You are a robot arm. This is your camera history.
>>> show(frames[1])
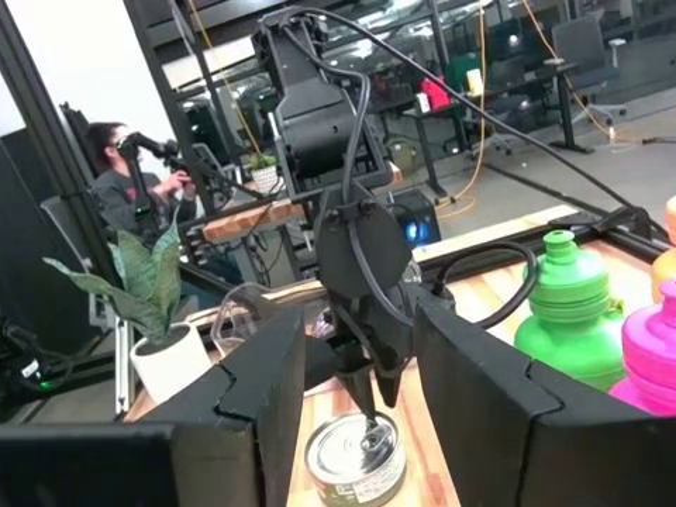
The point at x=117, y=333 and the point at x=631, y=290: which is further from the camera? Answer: The point at x=117, y=333.
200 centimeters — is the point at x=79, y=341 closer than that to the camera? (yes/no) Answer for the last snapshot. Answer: No.
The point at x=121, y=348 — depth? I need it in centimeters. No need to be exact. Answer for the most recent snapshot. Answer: 66 centimeters.
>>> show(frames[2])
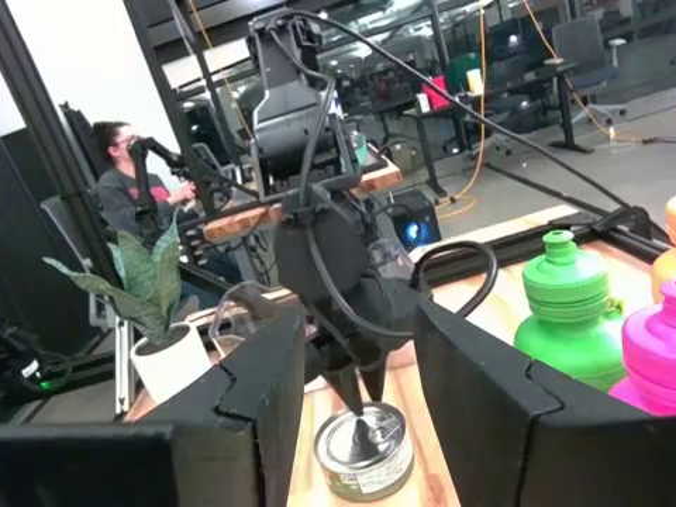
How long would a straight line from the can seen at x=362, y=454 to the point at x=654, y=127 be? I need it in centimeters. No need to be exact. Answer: 453 centimeters.
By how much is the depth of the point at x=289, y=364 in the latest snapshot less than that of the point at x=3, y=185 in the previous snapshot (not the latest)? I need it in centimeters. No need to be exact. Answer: 253 centimeters.
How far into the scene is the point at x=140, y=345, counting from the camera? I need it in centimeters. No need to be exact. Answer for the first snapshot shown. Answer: 64 centimeters.
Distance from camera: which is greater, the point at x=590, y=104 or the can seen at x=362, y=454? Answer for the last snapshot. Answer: The point at x=590, y=104.
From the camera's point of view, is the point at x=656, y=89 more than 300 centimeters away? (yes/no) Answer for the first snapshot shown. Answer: Yes.
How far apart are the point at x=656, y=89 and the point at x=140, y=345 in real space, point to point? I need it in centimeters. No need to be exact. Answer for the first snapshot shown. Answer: 536 centimeters.
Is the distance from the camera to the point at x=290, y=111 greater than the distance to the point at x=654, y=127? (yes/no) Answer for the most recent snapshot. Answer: No.
